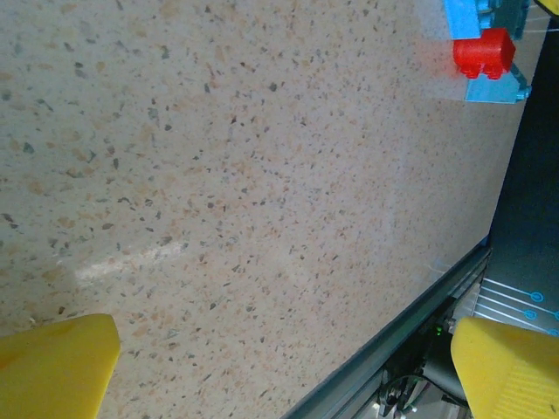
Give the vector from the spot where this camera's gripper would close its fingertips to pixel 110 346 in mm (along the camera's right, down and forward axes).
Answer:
(-47, 3, -3)

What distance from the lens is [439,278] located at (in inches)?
15.97

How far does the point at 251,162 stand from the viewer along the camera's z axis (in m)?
0.134

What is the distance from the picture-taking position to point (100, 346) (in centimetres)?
8.6

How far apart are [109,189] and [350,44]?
5.00 inches

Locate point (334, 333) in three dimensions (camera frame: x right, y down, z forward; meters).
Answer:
(0.038, 0.086, 0.233)

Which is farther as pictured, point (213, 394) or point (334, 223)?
point (334, 223)

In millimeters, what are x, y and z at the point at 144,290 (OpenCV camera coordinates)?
(-45, 27, 114)

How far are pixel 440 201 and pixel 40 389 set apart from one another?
1.094 ft

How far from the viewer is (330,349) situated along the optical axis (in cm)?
23.3

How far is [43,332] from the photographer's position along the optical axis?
78mm

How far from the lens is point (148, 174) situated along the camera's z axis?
0.104m

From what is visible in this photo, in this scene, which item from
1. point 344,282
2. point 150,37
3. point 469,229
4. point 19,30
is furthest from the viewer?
point 469,229

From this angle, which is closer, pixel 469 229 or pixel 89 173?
pixel 89 173

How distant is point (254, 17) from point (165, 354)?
127mm

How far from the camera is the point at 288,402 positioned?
0.690 feet

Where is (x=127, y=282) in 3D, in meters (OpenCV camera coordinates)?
(-0.049, 0.024, 0.109)

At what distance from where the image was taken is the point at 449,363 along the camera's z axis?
0.372 metres

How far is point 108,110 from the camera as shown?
3.59 inches

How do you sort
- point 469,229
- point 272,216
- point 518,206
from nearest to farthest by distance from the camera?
point 272,216
point 469,229
point 518,206

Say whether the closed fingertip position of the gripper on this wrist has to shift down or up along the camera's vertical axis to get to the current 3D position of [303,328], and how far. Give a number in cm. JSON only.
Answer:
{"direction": "down", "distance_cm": 3.6}

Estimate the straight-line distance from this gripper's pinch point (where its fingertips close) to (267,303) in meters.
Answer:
0.075

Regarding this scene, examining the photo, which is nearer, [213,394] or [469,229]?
[213,394]

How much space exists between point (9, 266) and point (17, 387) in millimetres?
35

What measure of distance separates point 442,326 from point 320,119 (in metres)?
0.380

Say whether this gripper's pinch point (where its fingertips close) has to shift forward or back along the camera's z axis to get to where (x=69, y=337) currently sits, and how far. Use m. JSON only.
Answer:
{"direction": "back", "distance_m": 0.017}
